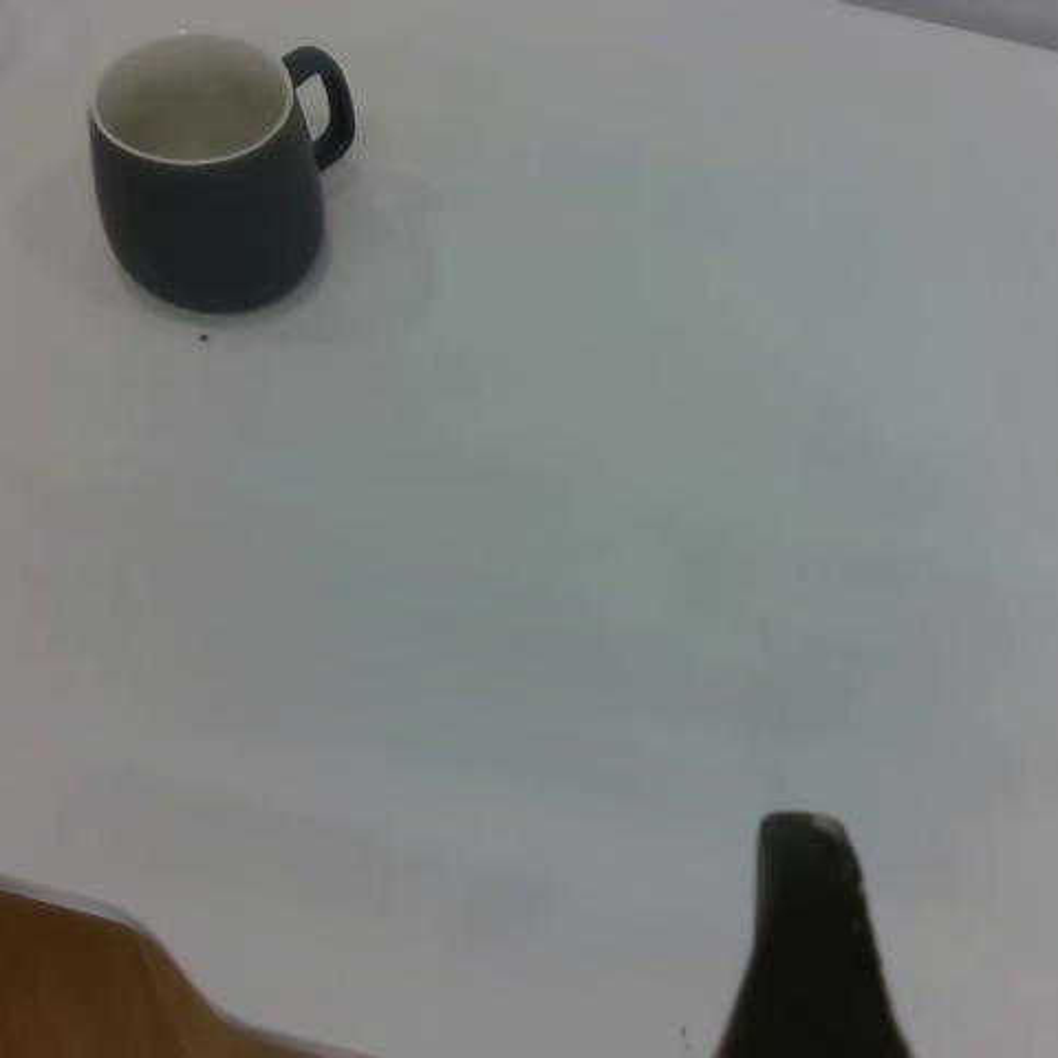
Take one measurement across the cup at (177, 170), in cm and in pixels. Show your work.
Physical span ≈ 9.2 cm
Edges: (92, 161), (320, 187)
Span in pixels = √((320 - 92)² + (187 - 161)²) = 229 px
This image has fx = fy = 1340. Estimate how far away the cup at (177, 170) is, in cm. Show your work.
Distance from the camera = focal length · physical span / span in pixels = 1340 · 9.2 / 229 = 53.8 cm
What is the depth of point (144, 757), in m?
0.487
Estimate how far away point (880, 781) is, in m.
0.500
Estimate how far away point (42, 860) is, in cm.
46.5
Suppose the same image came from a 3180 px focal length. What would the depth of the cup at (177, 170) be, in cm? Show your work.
Distance from the camera = focal length · physical span / span in pixels = 3180 · 9.2 / 229 = 127.8 cm
